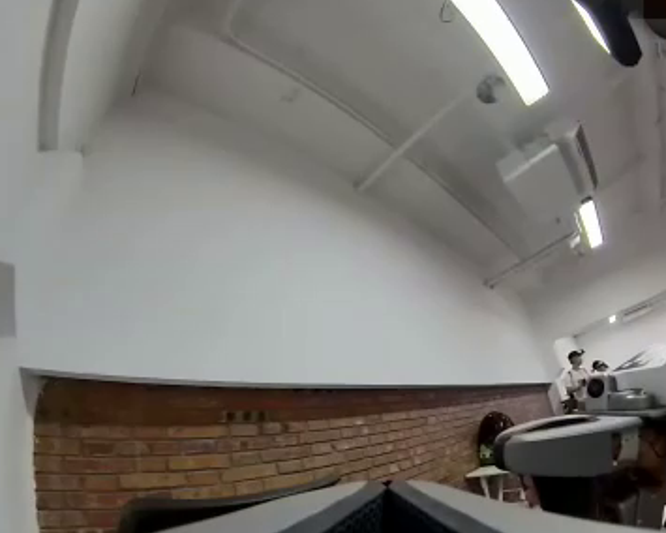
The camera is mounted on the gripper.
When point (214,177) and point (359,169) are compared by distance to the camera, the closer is point (214,177).
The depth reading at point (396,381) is 1.66m.
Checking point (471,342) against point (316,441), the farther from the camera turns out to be point (471,342).
